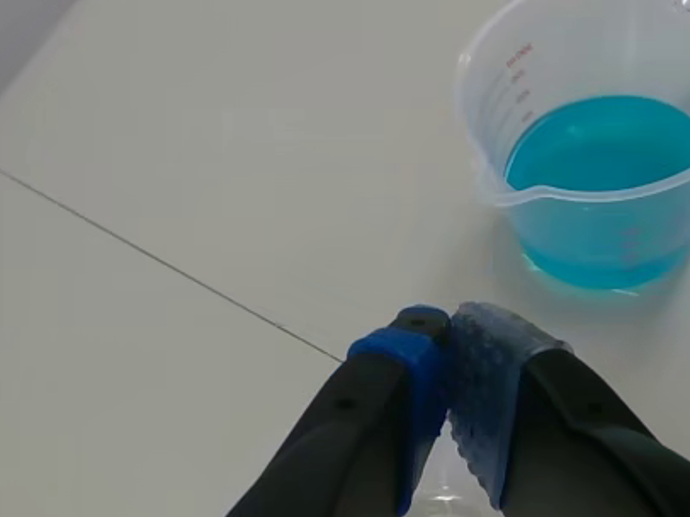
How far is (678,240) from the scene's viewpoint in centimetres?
22.4

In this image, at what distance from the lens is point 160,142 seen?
384 mm

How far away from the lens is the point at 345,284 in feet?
0.99

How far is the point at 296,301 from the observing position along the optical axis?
12.05 inches

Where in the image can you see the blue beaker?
[605,172]

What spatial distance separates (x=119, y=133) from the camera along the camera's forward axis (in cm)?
39.8

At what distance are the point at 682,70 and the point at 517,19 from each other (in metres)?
0.07

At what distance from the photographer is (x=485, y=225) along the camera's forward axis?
29.1cm

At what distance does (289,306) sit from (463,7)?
181 millimetres

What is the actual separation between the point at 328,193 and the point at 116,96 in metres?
0.17

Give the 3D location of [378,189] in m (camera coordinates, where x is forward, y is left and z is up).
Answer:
(0.319, -0.016, 0.032)

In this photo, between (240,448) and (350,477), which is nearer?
(350,477)

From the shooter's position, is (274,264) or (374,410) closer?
(374,410)

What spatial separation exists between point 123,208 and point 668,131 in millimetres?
271

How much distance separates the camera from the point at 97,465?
30.5 cm

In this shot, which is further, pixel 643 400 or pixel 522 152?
pixel 522 152

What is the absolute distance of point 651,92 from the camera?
0.26 metres

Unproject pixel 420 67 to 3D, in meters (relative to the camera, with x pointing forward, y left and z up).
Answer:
(0.344, -0.039, 0.096)
